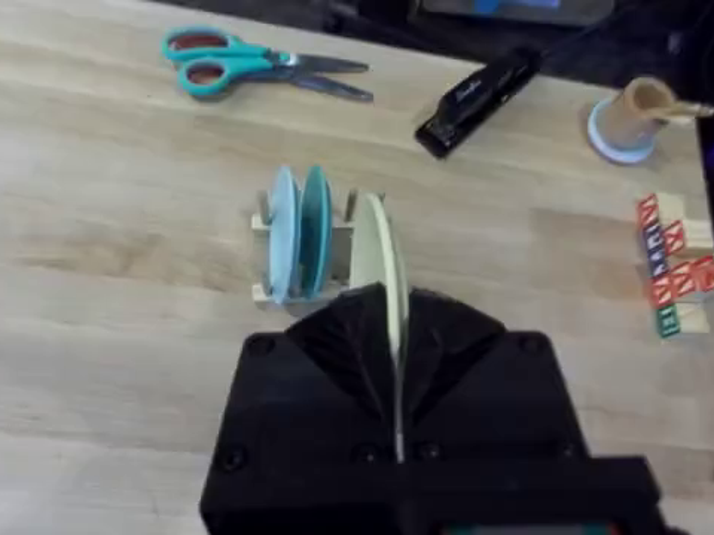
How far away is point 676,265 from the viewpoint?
51.9cm

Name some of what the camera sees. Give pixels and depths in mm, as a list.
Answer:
- dish rack (299,283): 427 mm

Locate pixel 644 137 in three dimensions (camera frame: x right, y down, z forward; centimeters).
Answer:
(30.6, -13.9, 55.9)

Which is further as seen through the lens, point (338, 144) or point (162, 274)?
point (338, 144)

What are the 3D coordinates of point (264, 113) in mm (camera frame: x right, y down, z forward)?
(-95, -159, 566)

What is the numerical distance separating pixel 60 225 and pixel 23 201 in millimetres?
41

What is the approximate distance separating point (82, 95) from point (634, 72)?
188.7cm

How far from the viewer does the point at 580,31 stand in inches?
73.68

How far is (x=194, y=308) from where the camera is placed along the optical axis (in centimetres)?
48.7

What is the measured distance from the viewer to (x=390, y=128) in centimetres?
57.9

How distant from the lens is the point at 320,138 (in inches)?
22.20

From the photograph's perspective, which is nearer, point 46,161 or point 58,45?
point 46,161

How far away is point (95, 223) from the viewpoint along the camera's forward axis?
506mm

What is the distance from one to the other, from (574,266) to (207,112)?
405 millimetres

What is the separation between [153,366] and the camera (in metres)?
0.47

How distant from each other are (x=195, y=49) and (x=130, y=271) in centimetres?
23.1

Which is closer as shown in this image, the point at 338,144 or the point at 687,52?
the point at 338,144

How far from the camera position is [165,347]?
0.47 metres
